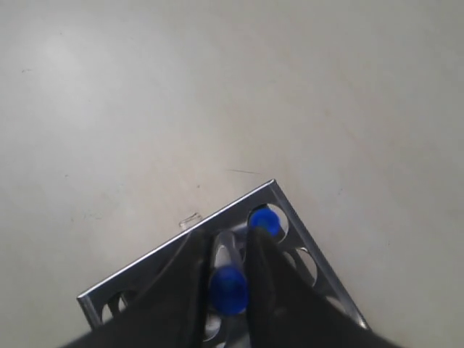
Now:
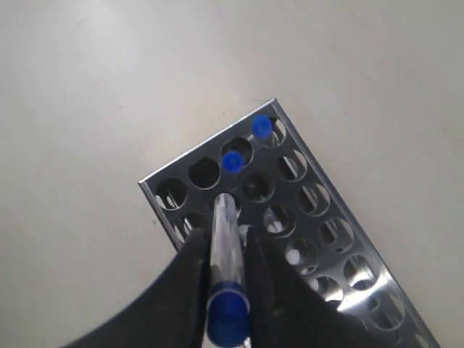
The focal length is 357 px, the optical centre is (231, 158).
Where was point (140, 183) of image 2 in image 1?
[80, 299]
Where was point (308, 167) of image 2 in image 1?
[319, 275]
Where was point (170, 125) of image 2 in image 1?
[130, 199]
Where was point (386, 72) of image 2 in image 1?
[386, 146]
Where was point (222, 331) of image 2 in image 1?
moved
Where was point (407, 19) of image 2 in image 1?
[405, 89]
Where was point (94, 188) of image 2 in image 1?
[19, 285]
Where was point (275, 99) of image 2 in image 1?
[274, 181]
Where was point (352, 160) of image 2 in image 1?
[355, 249]
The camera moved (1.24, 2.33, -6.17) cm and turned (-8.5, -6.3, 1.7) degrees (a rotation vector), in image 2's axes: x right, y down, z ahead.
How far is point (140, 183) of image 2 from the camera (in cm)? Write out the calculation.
Match in image 1: (80, 299)
Lens distortion: small
With the camera's turn undone = (80, 299) rotated by (8.5, 6.3, -1.7) degrees = (133, 240)
Disparity in y = 240 - 183 = 57 px
Pixels from centre = 240 - 158 = 82 px
Depth = (focal length * move down - pixels from centre * move ahead) / disparity = (357 * 2.33 - 82 * (-6.17)) / 57 = (831.81 - (-505.94)) / 57 = 1337.75 / 57 = 23.5 cm
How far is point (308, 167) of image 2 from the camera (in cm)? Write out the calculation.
Match in image 1: (319, 275)
Lens distortion: small
With the camera's turn undone = (319, 275) rotated by (8.5, 6.3, -1.7) degrees = (361, 218)
Disparity in x = 361 - 308 = 53 px
Pixels from centre = 361 - 231 = 130 px
Depth = (focal length * move right - pixels from centre * move ahead) / disparity = (357 * 1.24 - 130 * (-6.17)) / 53 = (442.68 - (-802.1)) / 53 = 1244.78 / 53 = 23.5 cm
